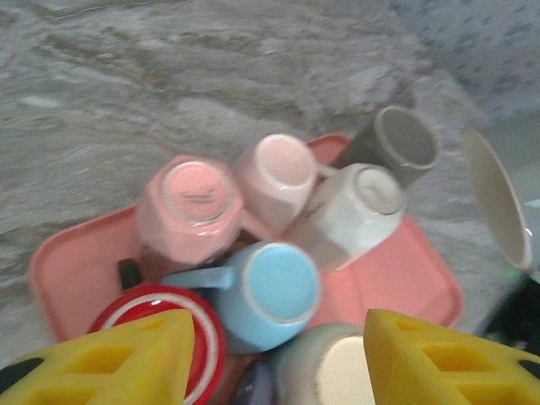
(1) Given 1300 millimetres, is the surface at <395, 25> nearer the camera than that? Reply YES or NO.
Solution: YES
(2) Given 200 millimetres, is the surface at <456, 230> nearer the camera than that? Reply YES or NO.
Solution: NO
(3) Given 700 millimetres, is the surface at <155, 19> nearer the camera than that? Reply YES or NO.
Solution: YES
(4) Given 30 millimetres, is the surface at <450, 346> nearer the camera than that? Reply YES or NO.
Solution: NO
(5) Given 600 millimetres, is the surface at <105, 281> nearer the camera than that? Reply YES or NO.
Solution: YES
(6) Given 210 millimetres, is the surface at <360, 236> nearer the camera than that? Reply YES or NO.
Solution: NO
